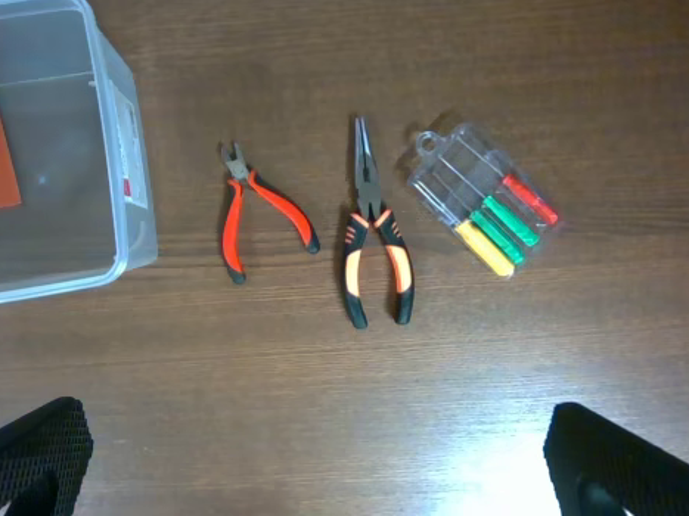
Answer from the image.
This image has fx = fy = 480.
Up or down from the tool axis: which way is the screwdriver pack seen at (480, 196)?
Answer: down
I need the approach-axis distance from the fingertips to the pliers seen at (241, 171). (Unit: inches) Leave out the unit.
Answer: 11.9
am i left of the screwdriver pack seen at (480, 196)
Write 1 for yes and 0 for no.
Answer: 1
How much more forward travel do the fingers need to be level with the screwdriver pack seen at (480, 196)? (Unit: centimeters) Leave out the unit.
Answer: 30.0
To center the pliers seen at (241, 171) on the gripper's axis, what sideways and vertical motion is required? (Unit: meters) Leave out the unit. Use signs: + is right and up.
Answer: -0.063, -0.032
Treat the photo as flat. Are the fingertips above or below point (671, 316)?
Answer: below
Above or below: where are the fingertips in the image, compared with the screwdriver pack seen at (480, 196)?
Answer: below
